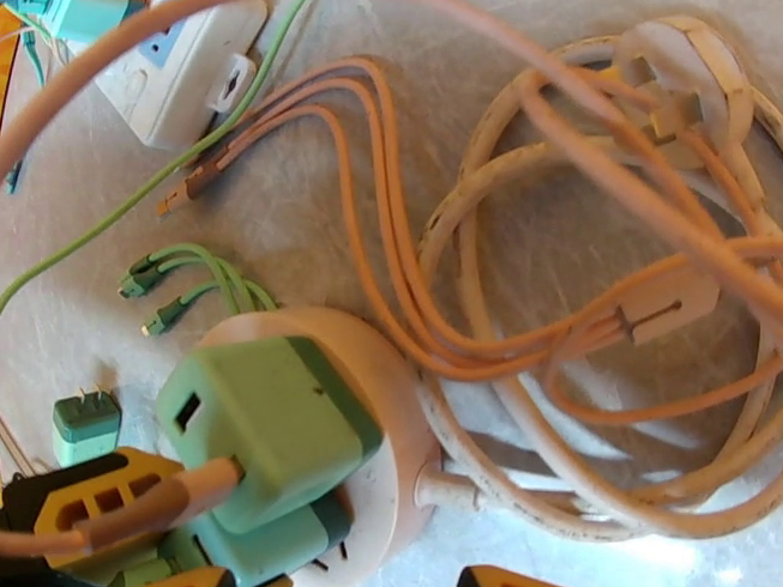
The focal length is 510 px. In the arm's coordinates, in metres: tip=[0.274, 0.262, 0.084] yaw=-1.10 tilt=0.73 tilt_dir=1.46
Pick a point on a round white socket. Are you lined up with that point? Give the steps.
Round white socket: at (383, 409)
Going straight down, the gripper lands at: (476, 475)
Gap right in the image ≈ -0.023 m
Gap up in the image ≈ 0.019 m
Image right, in the arm's axes = (cos(yaw), sin(yaw)) = (cos(-1.10), sin(-1.10)) = (0.454, -0.891)
Image up, in the arm's axes = (-sin(yaw), cos(yaw)) = (0.891, 0.454)
Move = gap right × image right + gap up × image up = -0.023 × (0.454, -0.891) + 0.019 × (0.891, 0.454) = (0.006, 0.029) m
New position = tip + move = (0.274, 0.262) + (0.006, 0.029) = (0.280, 0.291) m
Distance to move = √(0.006² + 0.029²) = 0.030 m
Lined up (within 0.02 m)? 0.030 ≥ 0.02, so no
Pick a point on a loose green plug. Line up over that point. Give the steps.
Loose green plug: at (85, 424)
Going straight down, the gripper lands at: (476, 475)
Gap right in the image ≈ -0.233 m
Gap up in the image ≈ -0.030 m (measured parallel to the ground, though from here the point appears above the landing spot)
Image right, in the arm's axes = (cos(yaw), sin(yaw)) = (cos(-1.10), sin(-1.10)) = (0.454, -0.891)
Image up, in the arm's axes = (-sin(yaw), cos(yaw)) = (0.891, 0.454)
Move = gap right × image right + gap up × image up = -0.233 × (0.454, -0.891) + (-0.030) × (0.891, 0.454) = (-0.133, 0.194) m
New position = tip + move = (0.274, 0.262) + (-0.133, 0.194) = (0.141, 0.456) m
Distance to move = √((-0.133)² + 0.194²) = 0.235 m
Lined up before the move (within 0.02 m)? 0.235 ≥ 0.02, so no
